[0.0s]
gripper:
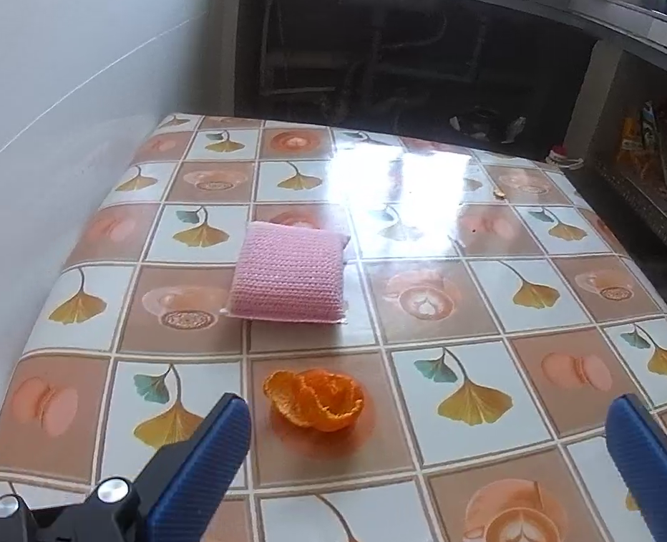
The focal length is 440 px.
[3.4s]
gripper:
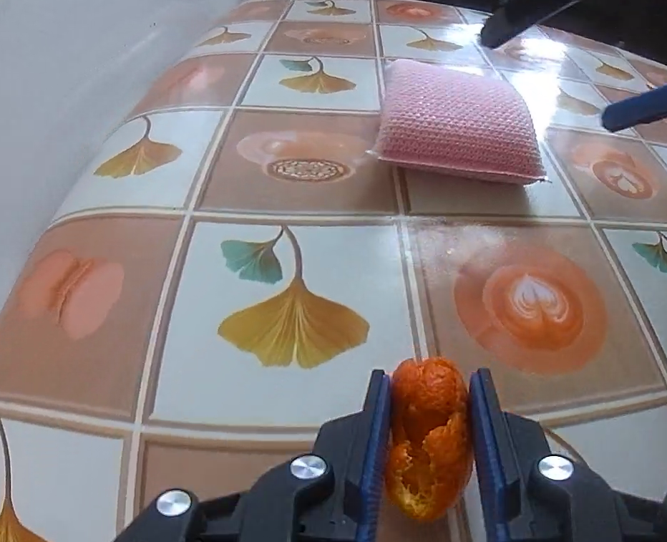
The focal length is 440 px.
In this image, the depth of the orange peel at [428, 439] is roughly 101 millimeters.
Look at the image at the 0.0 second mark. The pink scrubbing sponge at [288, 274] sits 329 millimeters from the camera.
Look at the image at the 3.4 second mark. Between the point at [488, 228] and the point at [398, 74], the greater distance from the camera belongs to the point at [398, 74].
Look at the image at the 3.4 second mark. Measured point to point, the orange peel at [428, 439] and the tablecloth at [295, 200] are 137 millimeters apart.
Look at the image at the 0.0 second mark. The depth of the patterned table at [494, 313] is 350 millimeters.
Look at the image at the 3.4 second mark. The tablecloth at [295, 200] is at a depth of 208 millimeters.
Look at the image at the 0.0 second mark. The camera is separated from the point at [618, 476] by 226 millimeters.
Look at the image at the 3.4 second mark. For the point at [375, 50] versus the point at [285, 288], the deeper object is the point at [375, 50].
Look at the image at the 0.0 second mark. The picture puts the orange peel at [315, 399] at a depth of 246 millimeters.
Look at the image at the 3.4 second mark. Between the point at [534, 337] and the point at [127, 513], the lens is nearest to the point at [127, 513].
